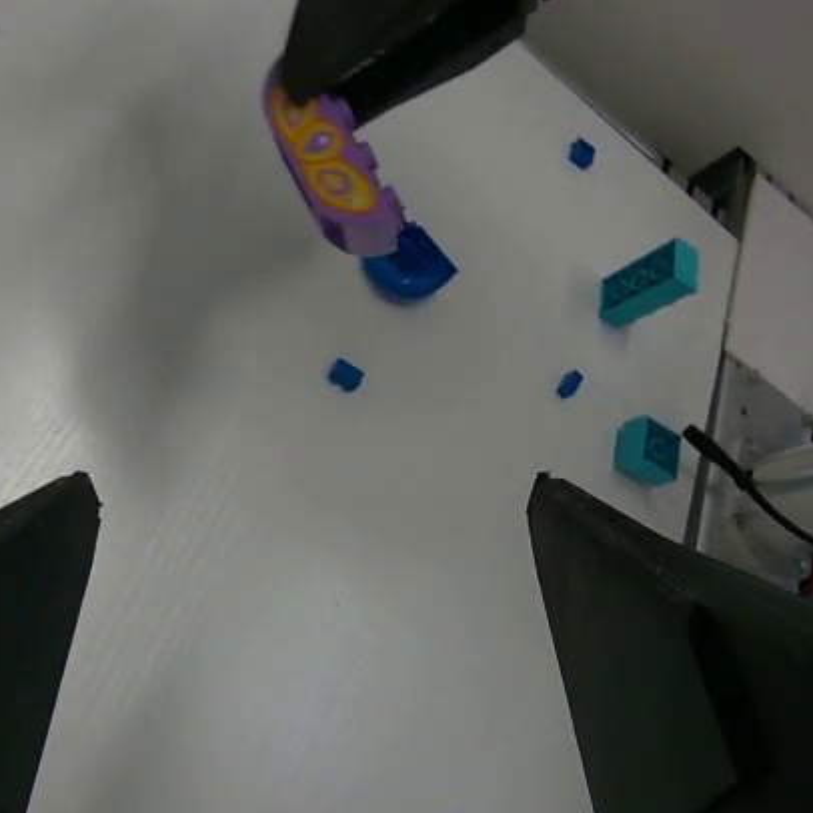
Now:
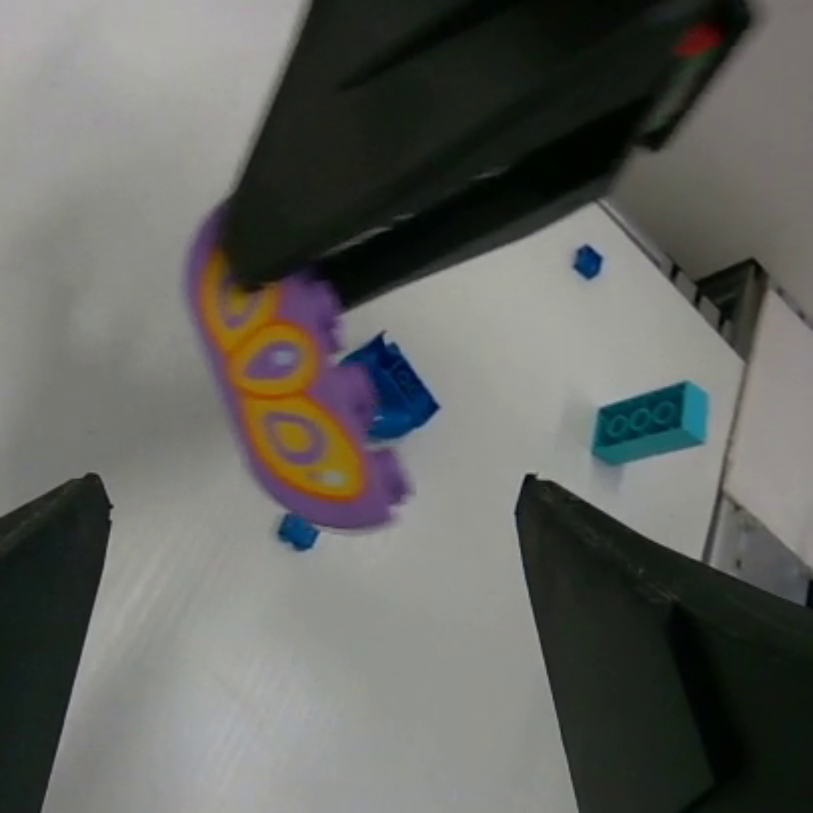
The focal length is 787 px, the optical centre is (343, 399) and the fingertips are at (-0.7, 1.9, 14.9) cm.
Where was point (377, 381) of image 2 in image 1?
[403, 249]
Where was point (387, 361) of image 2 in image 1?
[410, 233]
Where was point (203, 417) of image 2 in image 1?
[269, 254]
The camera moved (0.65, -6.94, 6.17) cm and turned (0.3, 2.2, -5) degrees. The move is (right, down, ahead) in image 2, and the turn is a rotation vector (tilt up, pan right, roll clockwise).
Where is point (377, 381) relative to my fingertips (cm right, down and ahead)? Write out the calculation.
Match in image 1: (403, 249)
Lens distortion: small
With the camera's turn undone = (403, 249) rotated by (-0.3, -2.2, 5) degrees = (385, 258)
Disparity in y = 258 − 381 = -123 px
Pixels from centre = 258 − 399 = -141 px
Depth = (focal length × move down − pixels from centre × move ahead) / disparity = (787 × (-6.94) − (-141) × 6.17) / (-123) = (-5461.78 − (-869.97)) / (-123) = -4591.81 / (-123) = 37.3 cm
Right of the camera = (x − centre x) × depth / focal length = (377 − 343) × 37.3 / 787 = 1.6 cm
Down from the camera = (y − centre y) × depth / focal length = (381 − 399) × 37.3 / 787 = -0.9 cm
From the fingertips = (right, down, depth) − fingertips = (1.6, -0.9, 37.3) − (-0.7, 1.9, 14.9) = (2.3, -2.8, 22.4) cm
Would closing now pinch that exact spot? no
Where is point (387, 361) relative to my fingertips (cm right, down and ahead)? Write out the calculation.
Match in image 1: (410, 233)
Lens distortion: small
With the camera's turn undone = (410, 233) rotated by (-0.3, -2.2, 5) degrees = (394, 243)
Disparity in y = 243 − 361 = -118 px
Pixels from centre = 243 − 399 = -156 px
Depth = (focal length × move down − pixels from centre × move ahead) / disparity = (787 × (-6.94) − (-156) × 6.17) / (-118) = (-5461.78 − (-962.52)) / (-118) = -4499.26 / (-118) = 38.1 cm
Right of the camera = (x − centre x) × depth / focal length = (387 − 343) × 38.1 / 787 = 2.1 cm
Down from the camera = (y − centre y) × depth / focal length = (361 − 399) × 38.1 / 787 = -1.8 cm
From the fingertips = (right, down, depth) − fingertips = (2.1, -1.8, 38.1) − (-0.7, 1.9, 14.9) = (2.8, -3.7, 23.2) cm
Would closing now pinch that exact spot? no
